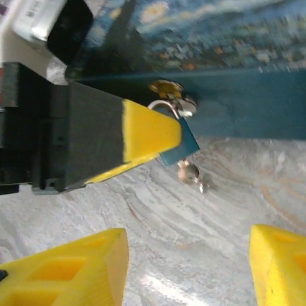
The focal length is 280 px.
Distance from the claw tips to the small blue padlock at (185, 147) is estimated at eighty-four millimetres.
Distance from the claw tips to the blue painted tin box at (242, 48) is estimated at one hundred millimetres.
